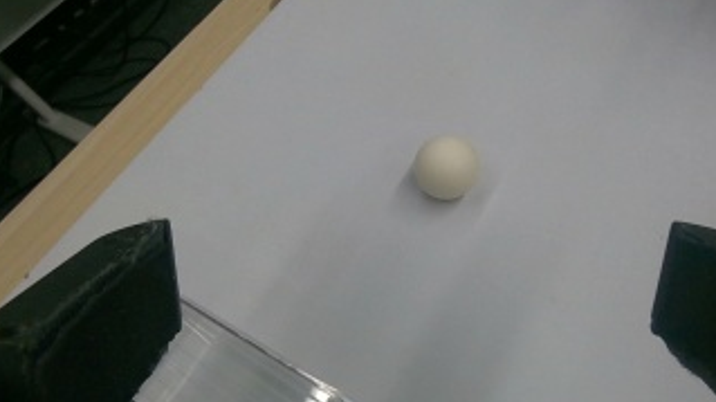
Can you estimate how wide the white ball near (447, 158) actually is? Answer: Looks like 4 centimeters.
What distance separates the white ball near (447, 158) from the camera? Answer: Looks like 29 centimeters.
